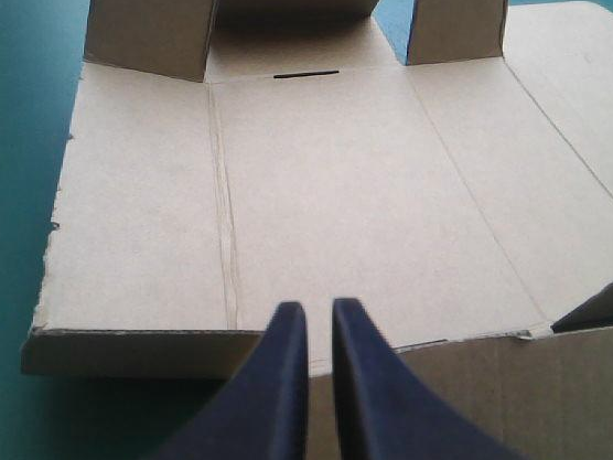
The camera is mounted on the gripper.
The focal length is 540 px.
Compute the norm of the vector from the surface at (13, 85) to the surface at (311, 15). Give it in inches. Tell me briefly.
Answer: Somewhere around 11.1 inches.
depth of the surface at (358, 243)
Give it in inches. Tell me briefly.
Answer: The camera is 14.0 inches from the surface at (358, 243).
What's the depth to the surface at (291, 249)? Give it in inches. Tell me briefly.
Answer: I'd say 13.9 inches.
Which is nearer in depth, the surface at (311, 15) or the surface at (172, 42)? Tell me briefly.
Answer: The surface at (172, 42), by the look of it.
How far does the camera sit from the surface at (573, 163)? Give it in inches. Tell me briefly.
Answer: Roughly 16.2 inches from the viewpoint.
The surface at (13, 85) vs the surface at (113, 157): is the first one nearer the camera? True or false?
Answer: false
